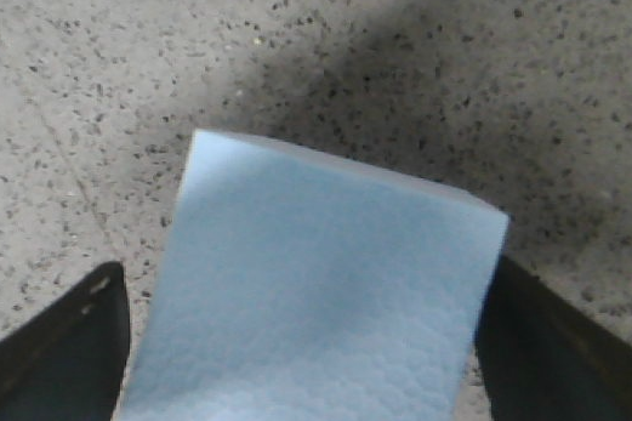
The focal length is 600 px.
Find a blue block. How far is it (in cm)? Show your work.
Location: (324, 278)
Opposite edges: (160, 278), (464, 359)
Apparent size = sqrt((464 - 160)^2 + (359 - 278)^2) = 315 px
True size ≈ 5.8 cm
Depth = focal length * true size / apparent size = 600 * 5.8 / 315 = 11.0 cm
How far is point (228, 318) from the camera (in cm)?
11.2
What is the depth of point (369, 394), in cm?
10.8
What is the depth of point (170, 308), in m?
0.11
